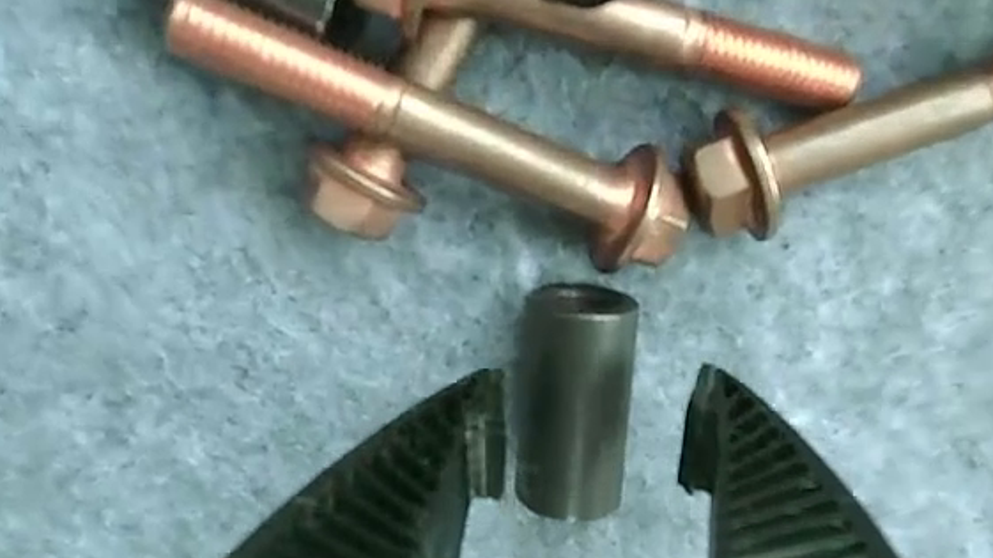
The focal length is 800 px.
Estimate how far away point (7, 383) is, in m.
0.135
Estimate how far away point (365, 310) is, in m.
0.133
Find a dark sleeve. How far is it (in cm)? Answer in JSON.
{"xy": [577, 403], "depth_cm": 12.2}
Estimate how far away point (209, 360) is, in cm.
13.5
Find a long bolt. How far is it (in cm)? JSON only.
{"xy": [420, 114], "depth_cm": 11.0}
